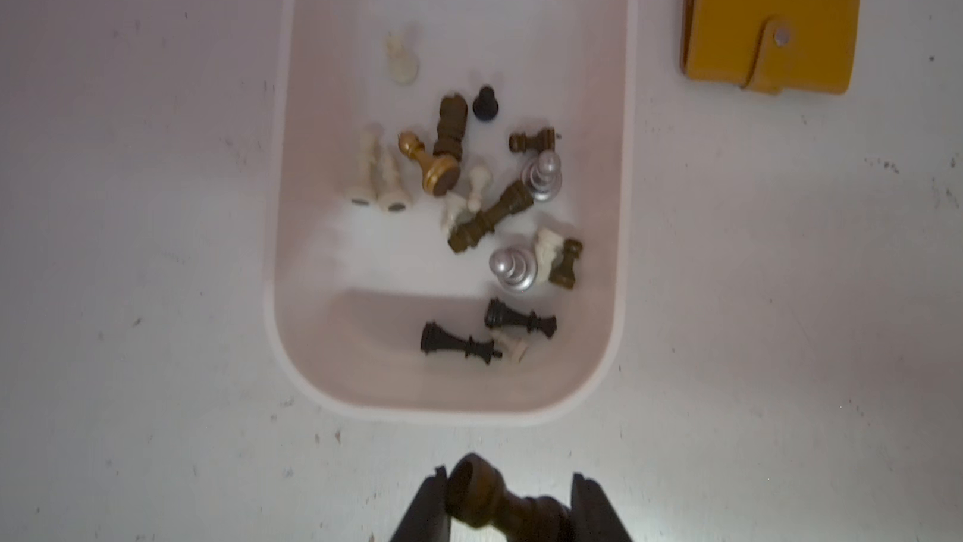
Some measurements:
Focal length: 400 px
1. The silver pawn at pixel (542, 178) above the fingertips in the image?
Yes.
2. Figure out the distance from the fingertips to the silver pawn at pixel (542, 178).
17.6 cm in a straight line.
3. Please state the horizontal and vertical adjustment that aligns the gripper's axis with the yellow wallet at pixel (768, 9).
You'd move 16.1 cm right and 11.4 cm up.
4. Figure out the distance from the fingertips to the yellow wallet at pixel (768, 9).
29.8 cm in a straight line.
